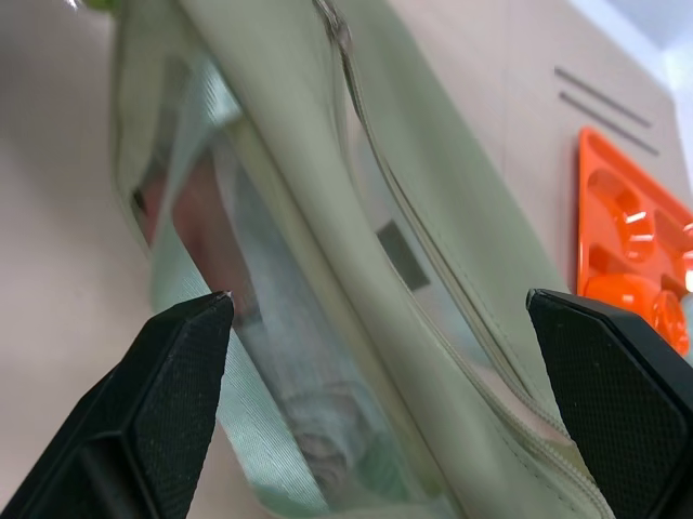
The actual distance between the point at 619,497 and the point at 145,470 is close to 3 in.
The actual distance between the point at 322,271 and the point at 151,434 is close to 2 in.
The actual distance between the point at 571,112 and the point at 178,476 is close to 23 in.
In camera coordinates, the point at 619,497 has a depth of 3 in.
